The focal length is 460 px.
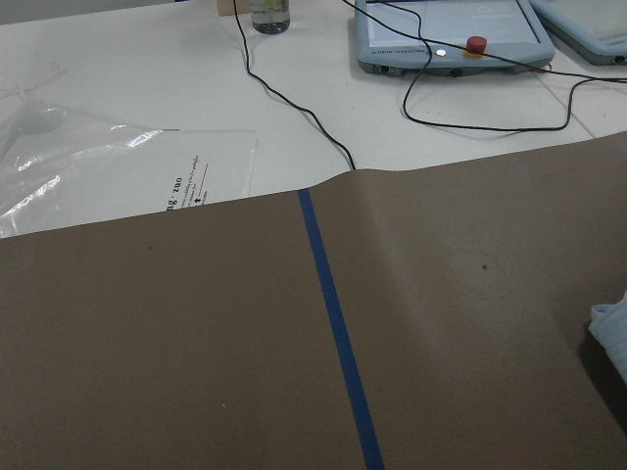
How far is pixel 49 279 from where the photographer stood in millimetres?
356

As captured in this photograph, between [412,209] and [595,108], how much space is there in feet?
1.42

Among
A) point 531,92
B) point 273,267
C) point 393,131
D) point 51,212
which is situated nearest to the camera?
point 273,267

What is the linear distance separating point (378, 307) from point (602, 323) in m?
0.14

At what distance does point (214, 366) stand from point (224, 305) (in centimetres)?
4.7

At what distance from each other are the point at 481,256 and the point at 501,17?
1.905 ft

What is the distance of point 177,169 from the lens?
58.5 cm

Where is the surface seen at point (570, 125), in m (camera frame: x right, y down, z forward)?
(0.350, -0.153, 0.620)

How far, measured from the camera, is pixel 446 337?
31.1 centimetres

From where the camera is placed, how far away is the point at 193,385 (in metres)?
0.30

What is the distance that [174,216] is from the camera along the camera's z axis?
1.288 ft

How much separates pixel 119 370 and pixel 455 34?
68.3 centimetres

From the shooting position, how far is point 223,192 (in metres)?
0.56

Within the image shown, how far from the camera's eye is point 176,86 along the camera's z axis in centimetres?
71.3

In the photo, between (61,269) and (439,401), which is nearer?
(439,401)

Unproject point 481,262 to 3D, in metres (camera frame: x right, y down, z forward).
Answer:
(0.129, 0.019, 0.350)

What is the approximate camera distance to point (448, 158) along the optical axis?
23.08 inches

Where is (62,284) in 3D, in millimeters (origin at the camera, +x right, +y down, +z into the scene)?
(-195, 36, 352)

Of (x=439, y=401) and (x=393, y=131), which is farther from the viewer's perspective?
(x=393, y=131)

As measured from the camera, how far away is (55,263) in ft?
1.20

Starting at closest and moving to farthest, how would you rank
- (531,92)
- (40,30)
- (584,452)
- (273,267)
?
(584,452)
(273,267)
(531,92)
(40,30)

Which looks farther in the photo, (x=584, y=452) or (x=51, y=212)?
(x=51, y=212)

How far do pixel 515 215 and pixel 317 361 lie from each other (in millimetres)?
208
